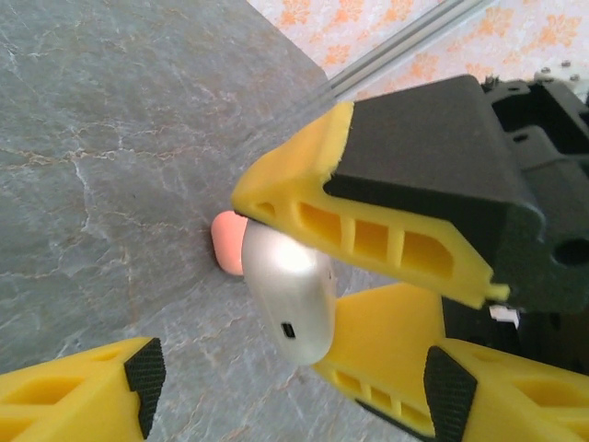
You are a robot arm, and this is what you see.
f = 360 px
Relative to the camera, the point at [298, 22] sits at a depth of 56.6 centimeters.
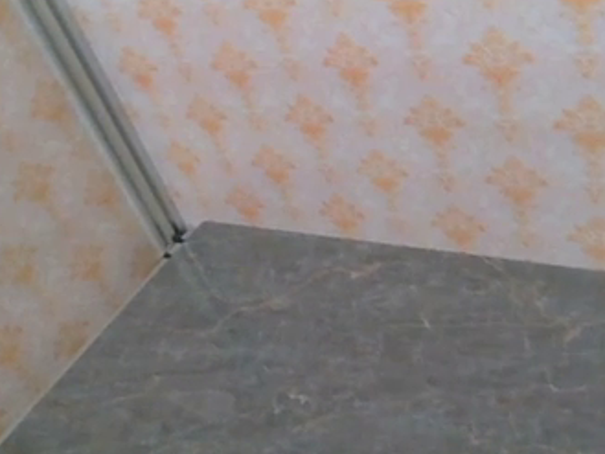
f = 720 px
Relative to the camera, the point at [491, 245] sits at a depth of 72.1 centimeters.
